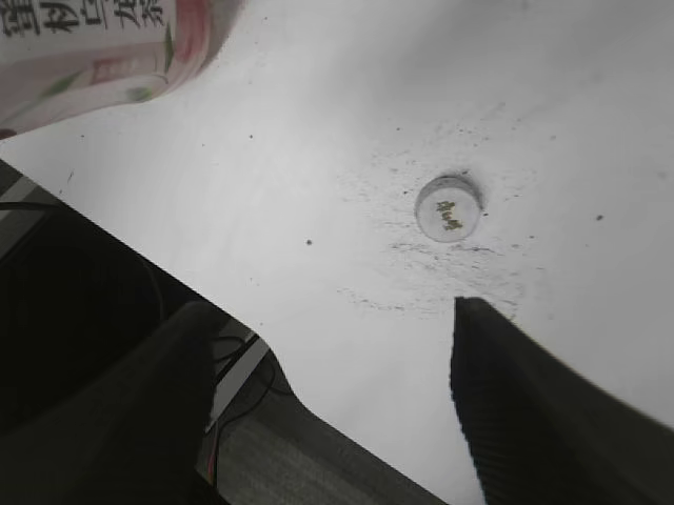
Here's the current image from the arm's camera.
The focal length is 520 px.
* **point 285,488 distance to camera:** 132 cm
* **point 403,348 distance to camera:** 28 cm
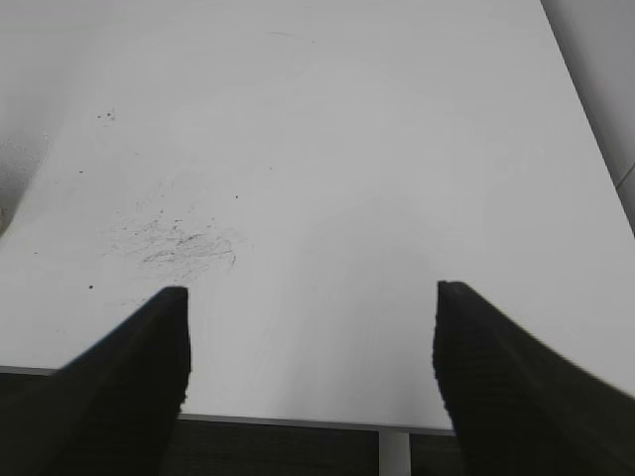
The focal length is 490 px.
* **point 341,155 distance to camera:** 46 cm
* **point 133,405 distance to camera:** 9 cm
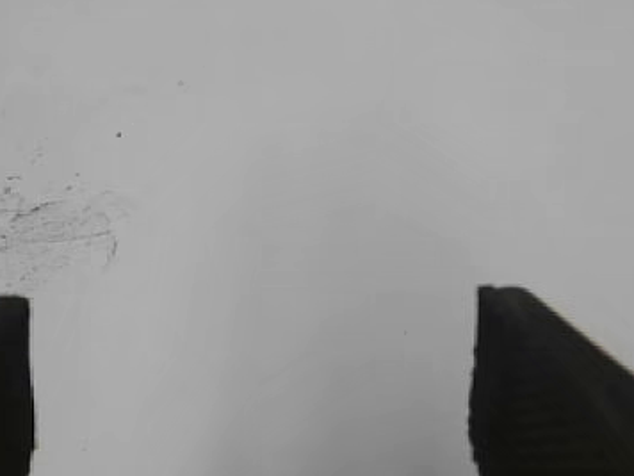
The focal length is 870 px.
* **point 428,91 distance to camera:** 45 cm
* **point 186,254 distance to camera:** 39 cm
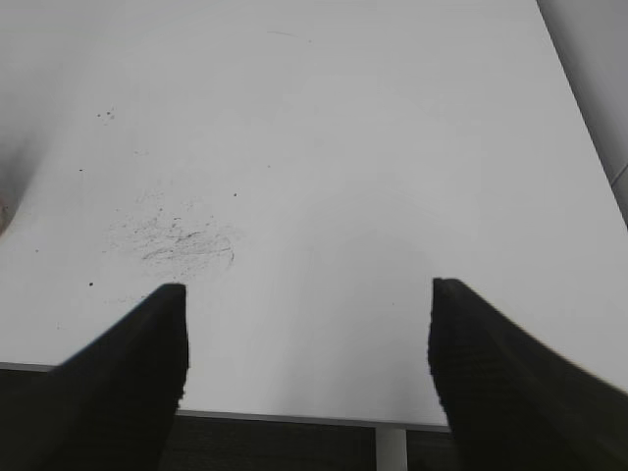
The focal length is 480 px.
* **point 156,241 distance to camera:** 40 cm
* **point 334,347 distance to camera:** 35 cm
